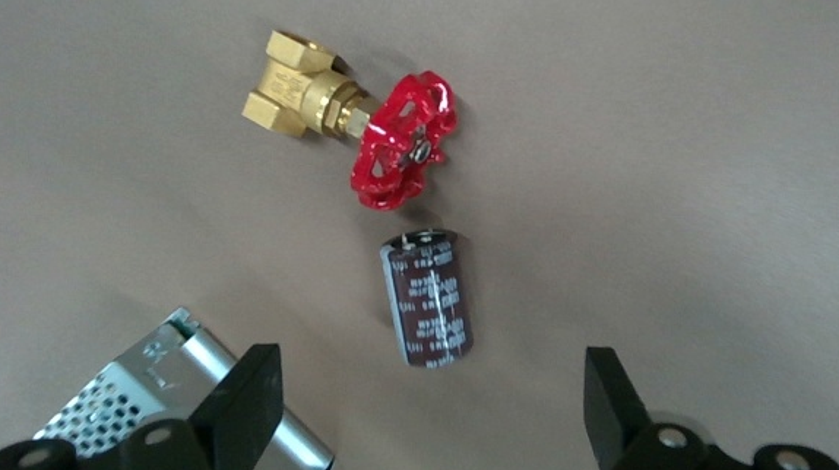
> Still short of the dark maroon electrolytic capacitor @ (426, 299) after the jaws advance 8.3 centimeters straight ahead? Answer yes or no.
no
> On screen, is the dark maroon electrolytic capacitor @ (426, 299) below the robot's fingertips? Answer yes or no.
no
